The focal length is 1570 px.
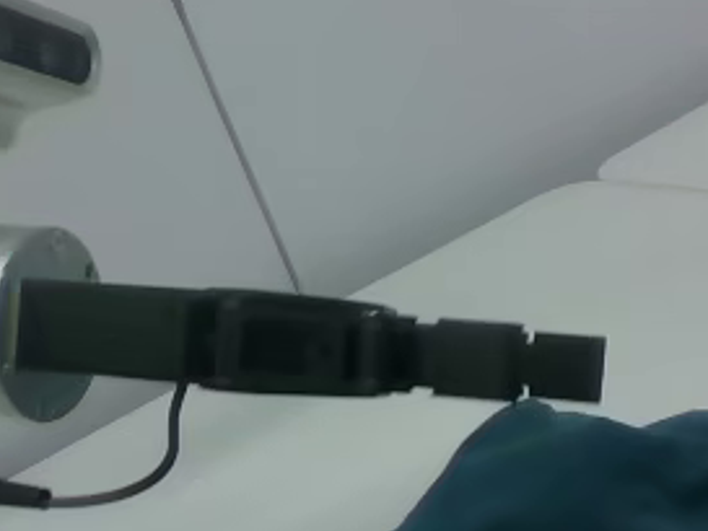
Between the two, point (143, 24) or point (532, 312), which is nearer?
point (532, 312)

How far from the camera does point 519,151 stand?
967 millimetres

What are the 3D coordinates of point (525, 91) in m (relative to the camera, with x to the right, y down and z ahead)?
(0.102, -0.104, 0.959)

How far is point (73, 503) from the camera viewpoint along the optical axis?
0.73m

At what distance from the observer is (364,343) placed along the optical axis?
1.376 feet

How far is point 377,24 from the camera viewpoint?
3.009 feet

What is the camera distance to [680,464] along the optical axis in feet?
1.67

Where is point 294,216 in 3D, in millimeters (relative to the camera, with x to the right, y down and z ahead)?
(-35, -29, 923)

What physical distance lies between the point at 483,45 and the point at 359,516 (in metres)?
0.41

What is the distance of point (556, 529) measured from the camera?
1.616ft

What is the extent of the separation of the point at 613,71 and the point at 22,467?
42.7 centimetres

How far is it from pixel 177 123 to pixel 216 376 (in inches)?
19.30

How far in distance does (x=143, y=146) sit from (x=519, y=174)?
23.5cm

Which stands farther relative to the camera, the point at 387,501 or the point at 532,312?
the point at 532,312

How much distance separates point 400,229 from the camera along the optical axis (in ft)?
3.12

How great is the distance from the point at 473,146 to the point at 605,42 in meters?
0.10

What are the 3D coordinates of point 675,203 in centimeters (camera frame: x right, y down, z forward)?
(16.1, -3.1, 81.3)

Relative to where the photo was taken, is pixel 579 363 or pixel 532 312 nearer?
pixel 579 363

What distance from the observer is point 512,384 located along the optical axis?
16.88 inches

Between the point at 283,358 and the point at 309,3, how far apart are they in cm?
51.5

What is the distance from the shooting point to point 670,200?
2.695 ft

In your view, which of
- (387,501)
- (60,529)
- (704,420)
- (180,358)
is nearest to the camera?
(180,358)

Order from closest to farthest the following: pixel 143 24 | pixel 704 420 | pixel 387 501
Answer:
pixel 704 420 → pixel 387 501 → pixel 143 24
